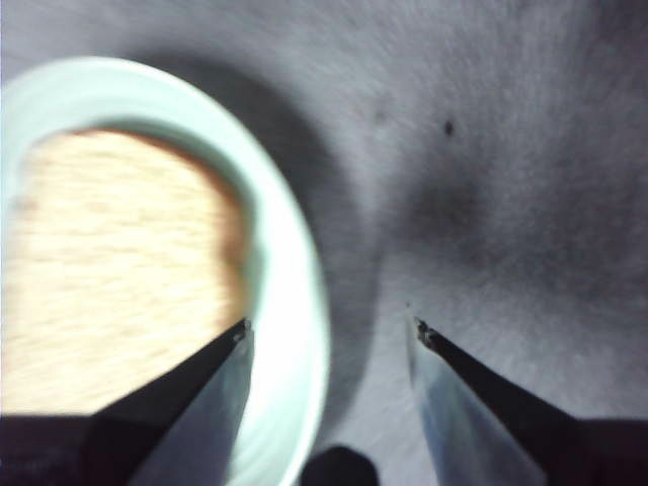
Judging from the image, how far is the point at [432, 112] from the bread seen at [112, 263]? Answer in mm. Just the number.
134

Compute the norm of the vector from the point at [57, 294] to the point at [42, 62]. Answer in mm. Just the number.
114

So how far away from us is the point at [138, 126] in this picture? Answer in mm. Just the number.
192

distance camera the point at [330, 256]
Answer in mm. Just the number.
172

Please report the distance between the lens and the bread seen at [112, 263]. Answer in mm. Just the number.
181

